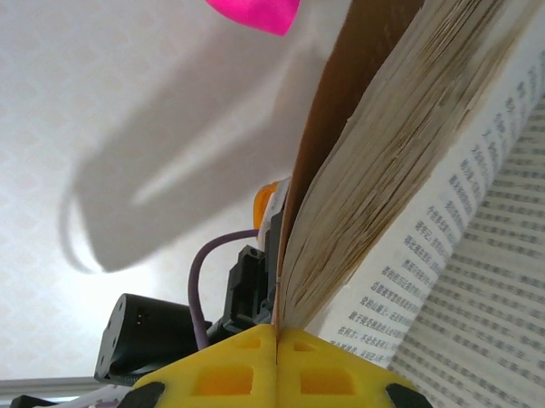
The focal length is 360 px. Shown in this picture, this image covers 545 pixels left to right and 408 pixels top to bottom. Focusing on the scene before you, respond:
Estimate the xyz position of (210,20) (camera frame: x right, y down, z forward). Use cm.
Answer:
(-9.6, -28.4, 55.3)

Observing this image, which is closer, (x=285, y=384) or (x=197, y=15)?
(x=285, y=384)

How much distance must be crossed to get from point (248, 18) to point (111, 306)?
537 millimetres

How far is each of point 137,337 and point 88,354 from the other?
0.543 m

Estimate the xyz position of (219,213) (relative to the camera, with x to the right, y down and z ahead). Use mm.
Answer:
(-95, 16, 641)

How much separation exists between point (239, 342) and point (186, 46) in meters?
0.562

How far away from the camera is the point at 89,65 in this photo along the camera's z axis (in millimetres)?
523

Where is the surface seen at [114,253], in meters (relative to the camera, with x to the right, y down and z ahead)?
(-0.272, 0.086, 0.611)

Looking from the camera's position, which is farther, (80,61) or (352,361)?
(80,61)

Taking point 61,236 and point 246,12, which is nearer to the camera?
point 246,12

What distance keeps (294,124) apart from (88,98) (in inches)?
13.04

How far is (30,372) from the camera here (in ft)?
2.118

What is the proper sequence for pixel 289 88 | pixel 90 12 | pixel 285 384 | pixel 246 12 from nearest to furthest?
pixel 285 384 → pixel 246 12 → pixel 90 12 → pixel 289 88

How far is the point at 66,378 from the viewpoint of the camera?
656mm

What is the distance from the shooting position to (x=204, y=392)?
69mm

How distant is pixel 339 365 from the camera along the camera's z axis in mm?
70

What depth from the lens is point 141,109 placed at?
1.833 ft

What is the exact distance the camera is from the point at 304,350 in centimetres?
7.7

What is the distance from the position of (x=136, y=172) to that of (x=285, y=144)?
0.848ft

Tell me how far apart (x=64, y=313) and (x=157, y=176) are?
29.7cm

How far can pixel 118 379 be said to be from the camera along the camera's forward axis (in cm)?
22.8

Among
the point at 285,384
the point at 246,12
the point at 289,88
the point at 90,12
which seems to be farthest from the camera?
the point at 289,88

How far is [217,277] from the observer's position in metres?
0.678
